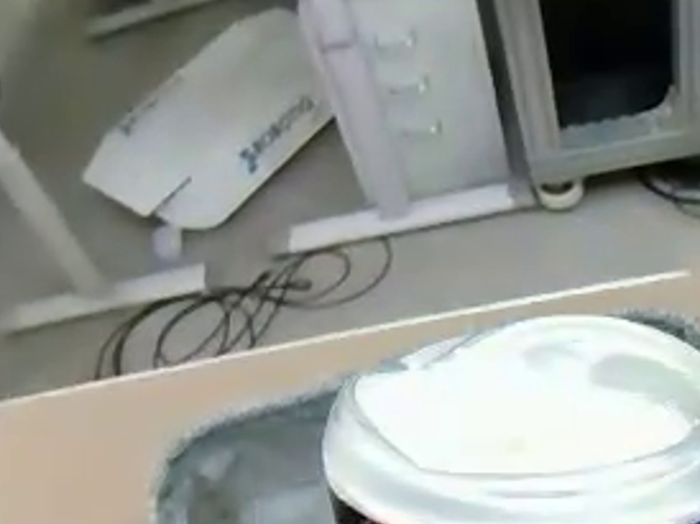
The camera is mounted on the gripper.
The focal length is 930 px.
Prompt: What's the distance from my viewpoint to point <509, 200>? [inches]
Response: 62

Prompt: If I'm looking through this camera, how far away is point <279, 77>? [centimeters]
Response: 188

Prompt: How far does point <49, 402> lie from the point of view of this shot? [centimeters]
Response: 49

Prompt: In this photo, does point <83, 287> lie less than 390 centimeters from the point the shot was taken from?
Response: Yes

